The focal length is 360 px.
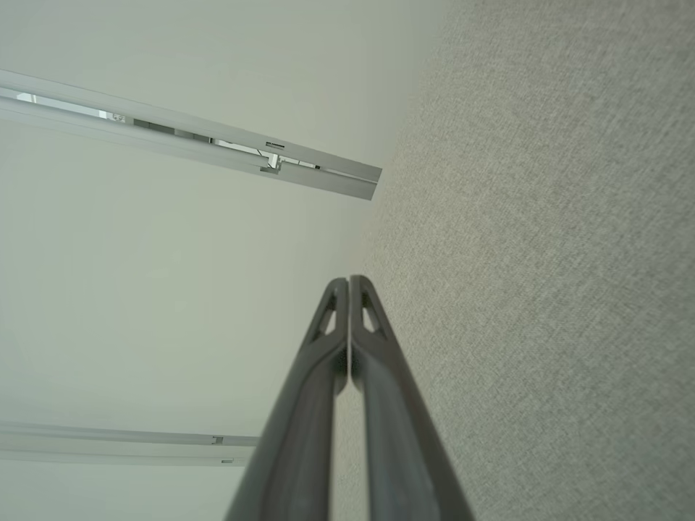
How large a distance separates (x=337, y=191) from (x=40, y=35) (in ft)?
1.88

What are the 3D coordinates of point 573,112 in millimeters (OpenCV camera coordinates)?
(107, -70, 170)

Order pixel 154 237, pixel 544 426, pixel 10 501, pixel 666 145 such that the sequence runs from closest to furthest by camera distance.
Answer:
1. pixel 666 145
2. pixel 544 426
3. pixel 154 237
4. pixel 10 501

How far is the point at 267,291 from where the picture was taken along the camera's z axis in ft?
2.92

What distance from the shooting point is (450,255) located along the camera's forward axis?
241mm

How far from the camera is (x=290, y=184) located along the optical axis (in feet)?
2.44

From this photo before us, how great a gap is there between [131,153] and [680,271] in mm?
787

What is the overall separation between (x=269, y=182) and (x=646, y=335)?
68.9 centimetres

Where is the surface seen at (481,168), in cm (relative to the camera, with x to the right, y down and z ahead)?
(8.4, -5.8, 22.8)

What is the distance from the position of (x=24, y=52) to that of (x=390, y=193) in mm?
675

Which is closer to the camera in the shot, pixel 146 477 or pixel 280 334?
pixel 280 334

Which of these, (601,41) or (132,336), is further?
(132,336)

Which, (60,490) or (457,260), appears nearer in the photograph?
(457,260)

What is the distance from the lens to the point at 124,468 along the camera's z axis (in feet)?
3.55

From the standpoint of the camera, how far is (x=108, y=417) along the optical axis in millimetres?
1071

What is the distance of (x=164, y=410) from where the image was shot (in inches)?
43.07

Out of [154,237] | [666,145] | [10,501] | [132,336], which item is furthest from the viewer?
[10,501]

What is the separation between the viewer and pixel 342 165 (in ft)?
2.41

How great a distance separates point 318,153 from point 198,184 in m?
0.25

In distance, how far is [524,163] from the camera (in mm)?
193

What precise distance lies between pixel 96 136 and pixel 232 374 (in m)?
0.71

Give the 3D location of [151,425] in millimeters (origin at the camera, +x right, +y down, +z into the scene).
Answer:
(-637, 538, 1131)

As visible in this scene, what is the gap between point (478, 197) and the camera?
224 millimetres
